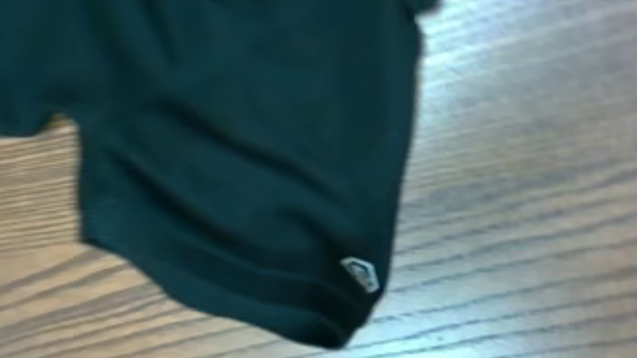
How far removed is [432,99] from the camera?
10.30 inches

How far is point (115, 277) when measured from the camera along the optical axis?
299mm

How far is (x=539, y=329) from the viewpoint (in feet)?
0.883

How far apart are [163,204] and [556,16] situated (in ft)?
0.565

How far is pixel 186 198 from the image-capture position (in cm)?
26.7

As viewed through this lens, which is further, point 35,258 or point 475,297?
point 35,258

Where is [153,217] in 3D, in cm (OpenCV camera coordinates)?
(-7.1, 1.7, 26.6)

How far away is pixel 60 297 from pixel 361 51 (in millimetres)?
191

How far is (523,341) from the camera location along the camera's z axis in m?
0.271

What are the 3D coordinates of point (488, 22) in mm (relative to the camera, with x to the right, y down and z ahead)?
(64, -60, 253)

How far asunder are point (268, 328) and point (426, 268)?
0.073m

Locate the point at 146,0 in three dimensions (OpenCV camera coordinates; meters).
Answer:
(-0.072, -0.074, 0.261)

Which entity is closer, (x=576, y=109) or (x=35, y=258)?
(x=576, y=109)

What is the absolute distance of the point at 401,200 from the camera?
0.270 m

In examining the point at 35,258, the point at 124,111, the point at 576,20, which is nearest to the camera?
the point at 576,20

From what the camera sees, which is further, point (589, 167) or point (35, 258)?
point (35, 258)

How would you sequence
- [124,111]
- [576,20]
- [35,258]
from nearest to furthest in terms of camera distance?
[576,20] → [124,111] → [35,258]

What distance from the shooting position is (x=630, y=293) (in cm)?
26.1

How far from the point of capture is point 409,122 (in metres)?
0.262

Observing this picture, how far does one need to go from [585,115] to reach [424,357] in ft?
0.392

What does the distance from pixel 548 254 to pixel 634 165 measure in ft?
0.151

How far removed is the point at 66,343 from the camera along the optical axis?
1.019ft
